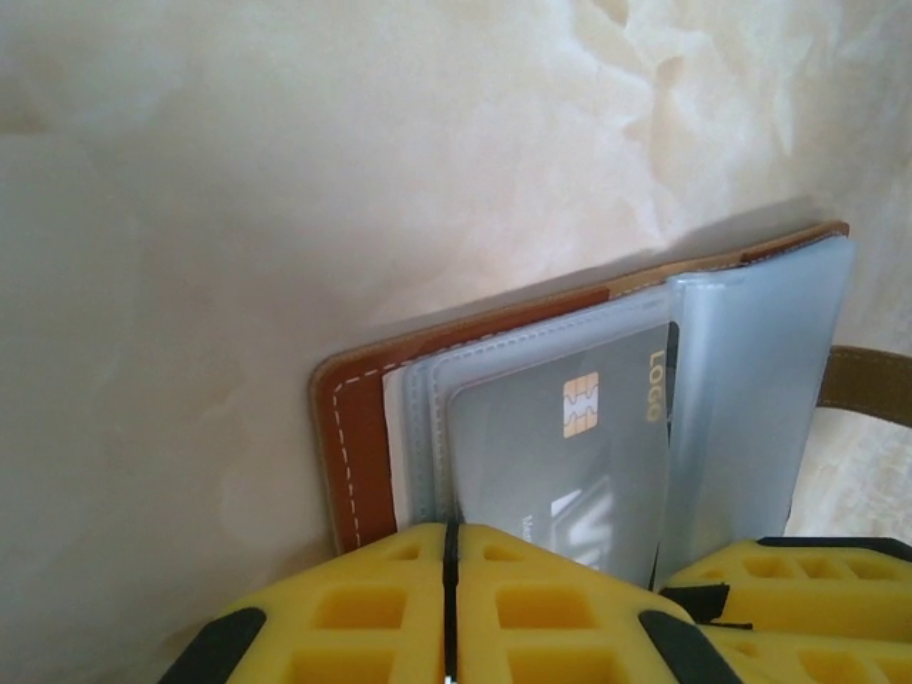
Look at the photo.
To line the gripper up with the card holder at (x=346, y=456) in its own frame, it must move 0.9 in up.
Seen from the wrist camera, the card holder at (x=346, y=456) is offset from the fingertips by 0.6 in to the left.
